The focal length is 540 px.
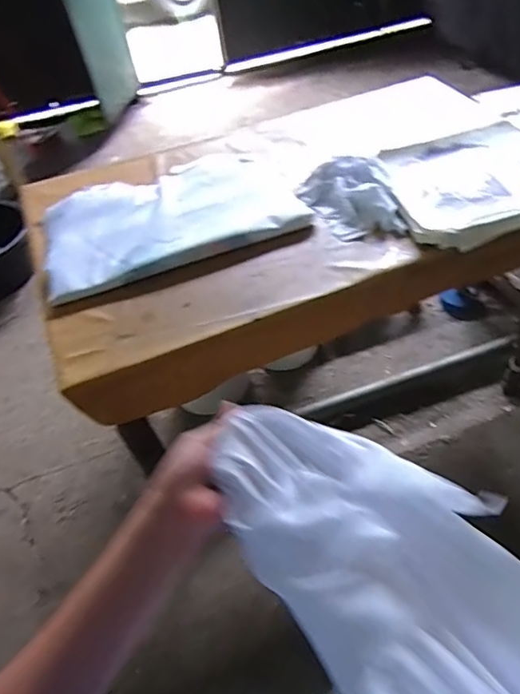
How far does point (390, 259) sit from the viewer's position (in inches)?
41.64

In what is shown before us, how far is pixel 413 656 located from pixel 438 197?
3.337ft

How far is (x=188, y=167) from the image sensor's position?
1357 millimetres

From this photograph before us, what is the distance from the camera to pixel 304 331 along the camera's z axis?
3.494ft

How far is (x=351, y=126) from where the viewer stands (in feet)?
5.15

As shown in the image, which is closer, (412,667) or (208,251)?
(412,667)

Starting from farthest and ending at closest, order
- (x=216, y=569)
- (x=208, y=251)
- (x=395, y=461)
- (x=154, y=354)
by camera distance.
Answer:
(x=216, y=569), (x=208, y=251), (x=154, y=354), (x=395, y=461)

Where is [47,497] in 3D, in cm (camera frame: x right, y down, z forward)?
(-65.0, 46.7, 169.5)

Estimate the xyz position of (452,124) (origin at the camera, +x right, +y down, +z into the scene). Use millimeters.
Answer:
(569, -650, 1568)

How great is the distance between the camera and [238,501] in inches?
15.51

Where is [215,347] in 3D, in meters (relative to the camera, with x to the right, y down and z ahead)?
(-0.080, 0.001, 1.010)

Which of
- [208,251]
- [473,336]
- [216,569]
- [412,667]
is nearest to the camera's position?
[412,667]

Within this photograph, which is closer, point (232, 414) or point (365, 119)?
point (232, 414)

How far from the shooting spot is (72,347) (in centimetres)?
101.2

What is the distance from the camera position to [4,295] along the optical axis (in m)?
2.46

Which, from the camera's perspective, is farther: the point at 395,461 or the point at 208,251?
the point at 208,251

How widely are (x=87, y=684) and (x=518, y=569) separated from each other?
314 mm

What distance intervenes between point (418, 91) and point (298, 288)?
0.96 metres

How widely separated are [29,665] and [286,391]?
160.9 centimetres

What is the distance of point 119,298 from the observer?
1.08 metres

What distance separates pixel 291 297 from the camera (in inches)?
40.38

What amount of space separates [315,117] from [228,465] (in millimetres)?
1389

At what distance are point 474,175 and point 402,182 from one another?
17.4cm
